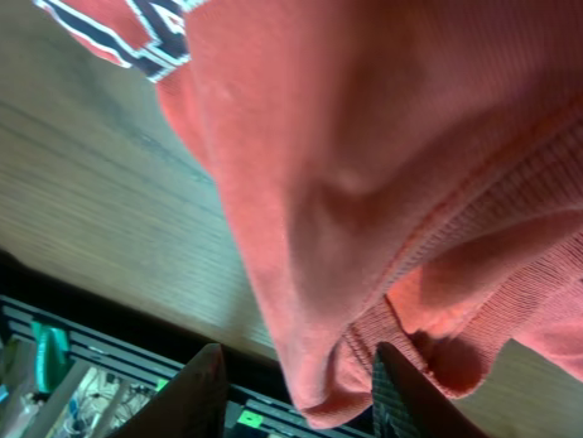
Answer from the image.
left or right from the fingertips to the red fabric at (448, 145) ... right
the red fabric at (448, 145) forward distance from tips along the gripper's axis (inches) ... 0.6
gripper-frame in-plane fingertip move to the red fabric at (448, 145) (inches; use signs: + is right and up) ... (1.3, 2.0)
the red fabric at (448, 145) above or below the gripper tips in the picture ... above
